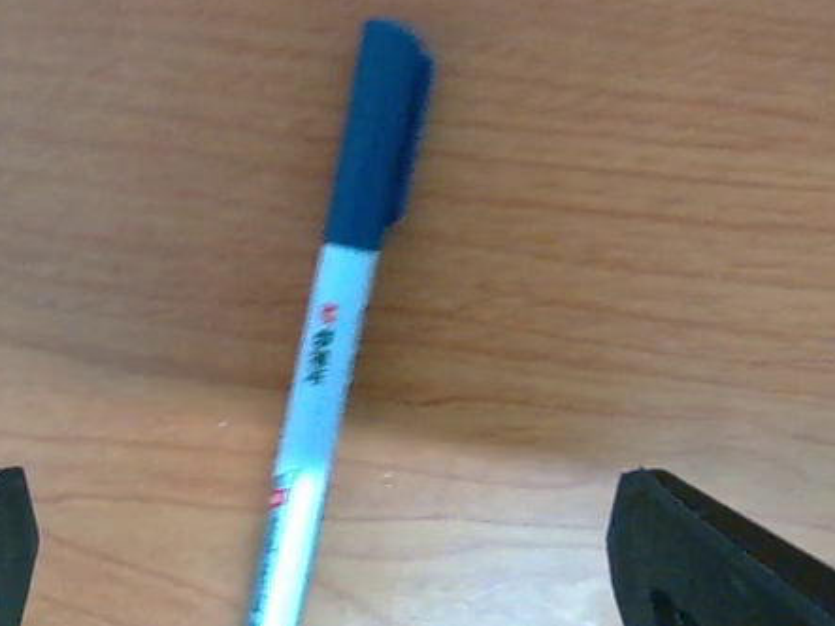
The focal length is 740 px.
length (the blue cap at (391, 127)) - 0.041 metres
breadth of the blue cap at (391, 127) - 0.014 metres
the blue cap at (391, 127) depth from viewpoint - 0.133 metres
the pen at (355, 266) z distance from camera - 0.134 metres
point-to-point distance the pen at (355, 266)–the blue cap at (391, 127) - 0.026 metres
